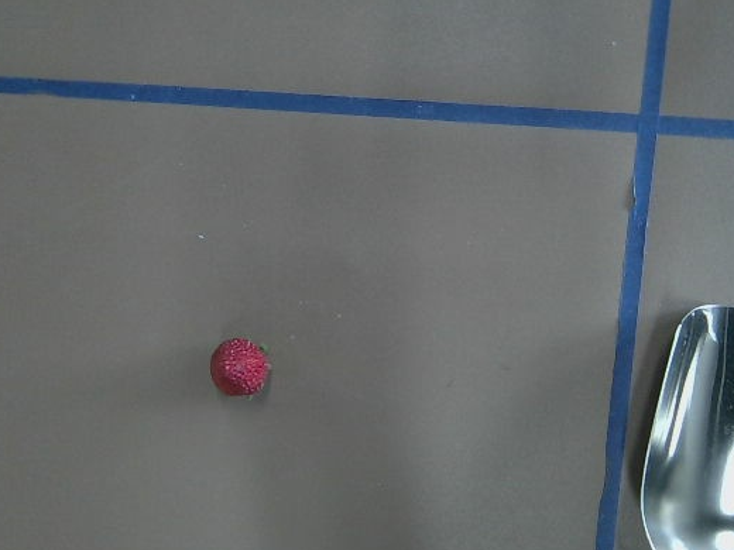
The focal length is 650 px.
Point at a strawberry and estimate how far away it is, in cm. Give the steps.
Location: (239, 365)
Edge pixels: (211, 367), (268, 367)
Span in the image = 268 − 211 = 57 px
Real span ≈ 3.0 cm
Depth = focal length × real span ÷ span in the image = 650 × 3.0 ÷ 57 = 34.2 cm
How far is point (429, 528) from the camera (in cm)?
36.7
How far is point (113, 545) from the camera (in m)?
0.383
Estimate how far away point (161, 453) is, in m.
0.379
